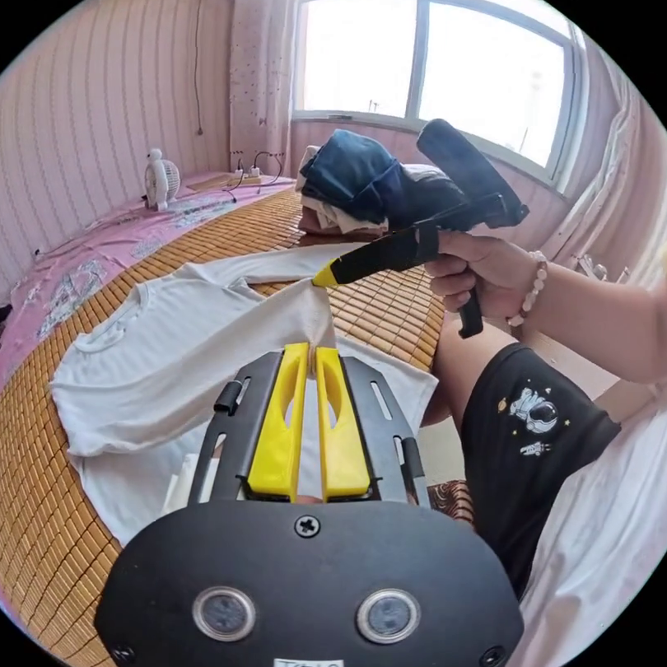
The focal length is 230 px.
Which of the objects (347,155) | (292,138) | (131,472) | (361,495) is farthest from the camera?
(292,138)

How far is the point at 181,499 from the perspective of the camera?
0.048m

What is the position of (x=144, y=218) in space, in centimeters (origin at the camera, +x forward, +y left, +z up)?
(72.7, 81.0, 51.9)

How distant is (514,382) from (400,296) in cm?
28.6

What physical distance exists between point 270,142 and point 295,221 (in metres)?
1.096

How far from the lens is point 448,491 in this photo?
11.05 inches

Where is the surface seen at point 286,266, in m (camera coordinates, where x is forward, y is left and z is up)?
(0.517, 0.106, 0.156)

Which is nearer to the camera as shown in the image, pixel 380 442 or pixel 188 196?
pixel 380 442

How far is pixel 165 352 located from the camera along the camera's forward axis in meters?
0.334

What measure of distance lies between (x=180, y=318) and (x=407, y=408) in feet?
1.423

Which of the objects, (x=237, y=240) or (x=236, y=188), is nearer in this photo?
(x=237, y=240)

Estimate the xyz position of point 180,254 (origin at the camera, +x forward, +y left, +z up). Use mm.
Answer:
(537, 420, 228)

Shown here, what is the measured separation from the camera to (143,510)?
168 mm

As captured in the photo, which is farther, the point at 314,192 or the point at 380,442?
the point at 314,192

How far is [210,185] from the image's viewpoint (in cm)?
99.5

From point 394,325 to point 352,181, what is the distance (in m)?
0.394

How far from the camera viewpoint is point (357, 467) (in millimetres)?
64

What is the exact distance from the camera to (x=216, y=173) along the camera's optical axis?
3.935 feet

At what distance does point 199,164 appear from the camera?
51.58 inches

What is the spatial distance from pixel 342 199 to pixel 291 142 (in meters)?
1.319

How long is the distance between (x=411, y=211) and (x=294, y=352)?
66.2 cm

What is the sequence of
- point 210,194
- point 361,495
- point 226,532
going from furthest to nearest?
point 210,194, point 361,495, point 226,532

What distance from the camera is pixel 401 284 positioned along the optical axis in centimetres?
51.4
